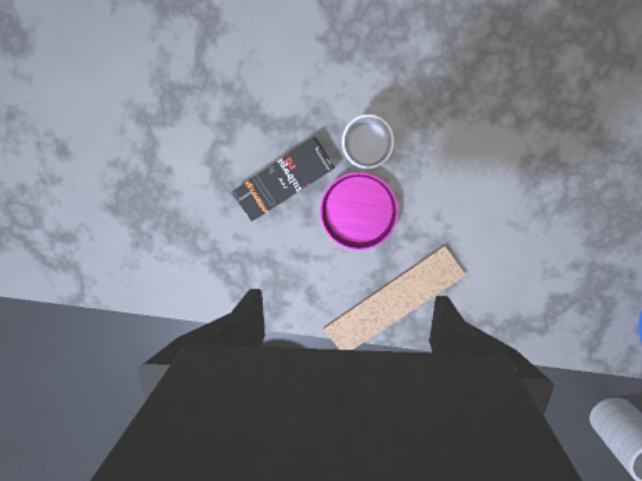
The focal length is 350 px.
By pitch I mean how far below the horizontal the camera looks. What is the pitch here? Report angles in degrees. 74 deg.
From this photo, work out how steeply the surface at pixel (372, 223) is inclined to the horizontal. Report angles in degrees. 0 deg.
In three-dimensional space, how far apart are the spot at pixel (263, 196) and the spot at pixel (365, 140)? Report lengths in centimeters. 8.0 centimetres.
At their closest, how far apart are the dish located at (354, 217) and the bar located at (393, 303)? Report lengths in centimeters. 3.1 centimetres.
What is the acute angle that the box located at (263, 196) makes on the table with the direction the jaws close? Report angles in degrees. 34 deg.
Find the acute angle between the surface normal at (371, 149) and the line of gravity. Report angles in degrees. 0 deg.
